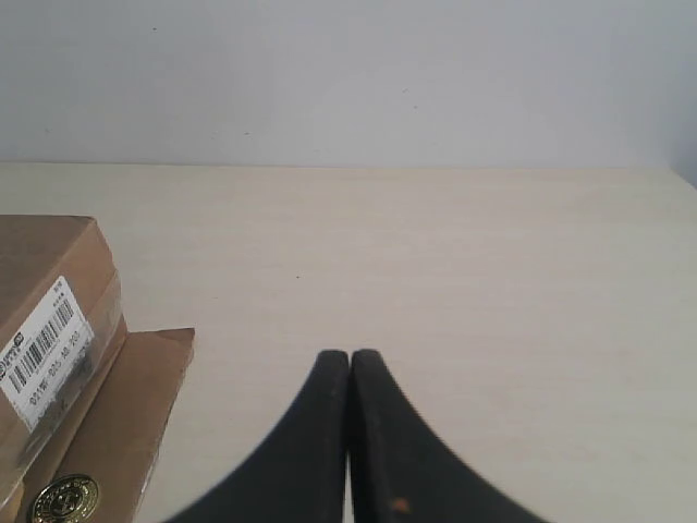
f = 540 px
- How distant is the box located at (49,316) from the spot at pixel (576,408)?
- They're about 33.7 centimetres apart.
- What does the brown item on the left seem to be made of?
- It looks like cardboard, with some clear tape or plastic on it.
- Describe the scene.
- A pale, mostly empty surface stretches back to a plain light wall. On the left is a brown box with a white barcode label, and a round black and gold item sits near the bottom left corner. The dark tips of a gripper reach in from the bottom centre.
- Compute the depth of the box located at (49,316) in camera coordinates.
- About 29.8 centimetres.
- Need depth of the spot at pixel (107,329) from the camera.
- Approximately 36.2 centimetres.
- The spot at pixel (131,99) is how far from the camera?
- 65.0 centimetres from the camera.
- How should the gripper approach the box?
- Move left and open the fingers first, taking care not to catch the flap sticking out at its side.
